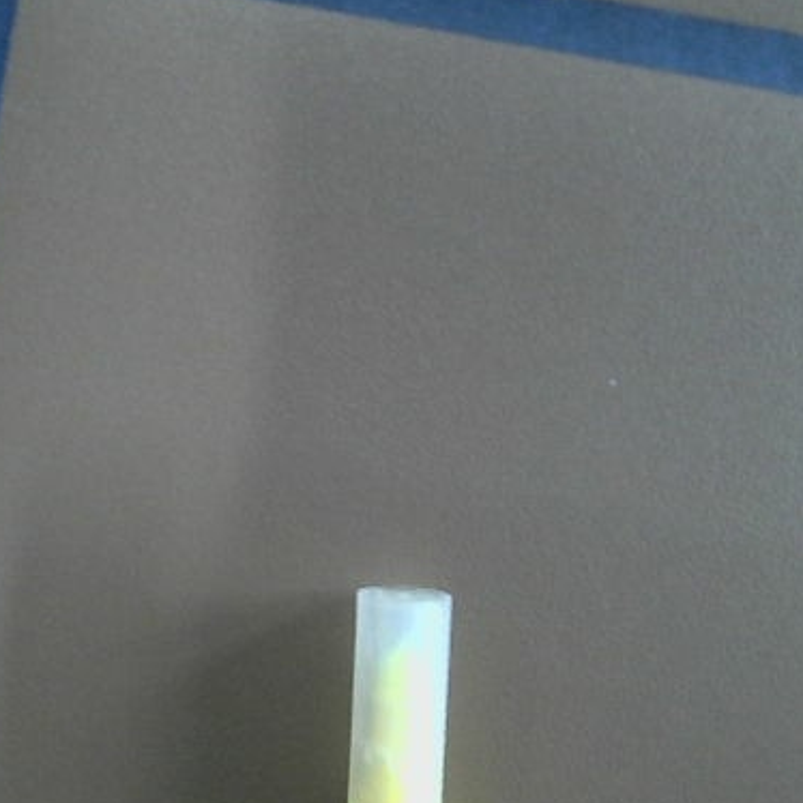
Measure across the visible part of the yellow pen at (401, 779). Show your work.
Real size ≈ 1.6 cm
Endpoints: (348, 777), (442, 782)
Apparent size = √((442 − 348)² + (782 − 777)²) = 94 px
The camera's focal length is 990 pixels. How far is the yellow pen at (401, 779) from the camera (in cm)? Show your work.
Depth = focal length × real size / apparent size = 990 × 1.6 / 94 = 16.9 cm
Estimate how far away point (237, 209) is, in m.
0.171
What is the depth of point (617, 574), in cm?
17.4
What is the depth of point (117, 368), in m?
0.171
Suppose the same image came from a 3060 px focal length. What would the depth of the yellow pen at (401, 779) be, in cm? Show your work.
Depth = focal length × real size / apparent size = 3060 × 1.6 / 94 = 52.1 cm
